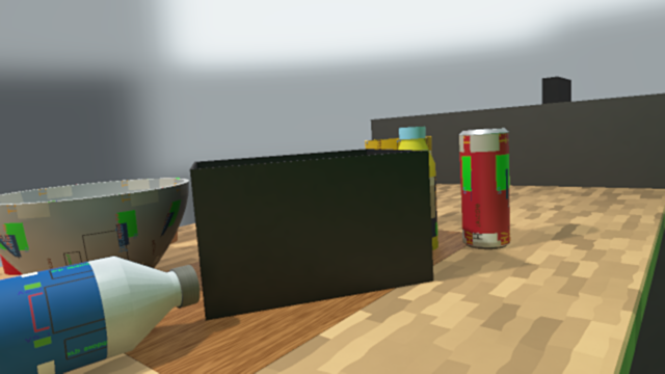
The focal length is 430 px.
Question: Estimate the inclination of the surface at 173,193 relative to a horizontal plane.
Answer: 83°.

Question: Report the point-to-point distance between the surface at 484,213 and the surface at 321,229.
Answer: 213 millimetres.

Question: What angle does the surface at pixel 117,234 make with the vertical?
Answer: 22°.

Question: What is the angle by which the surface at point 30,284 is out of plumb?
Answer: 68°.

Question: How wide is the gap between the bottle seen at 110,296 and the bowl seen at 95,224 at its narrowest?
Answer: 72 millimetres.

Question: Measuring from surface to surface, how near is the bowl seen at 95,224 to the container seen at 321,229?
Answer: 8 millimetres.

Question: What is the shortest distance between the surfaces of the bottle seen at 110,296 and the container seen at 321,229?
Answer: 8 millimetres.

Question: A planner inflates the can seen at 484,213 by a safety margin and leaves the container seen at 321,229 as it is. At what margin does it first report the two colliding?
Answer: 90 millimetres.

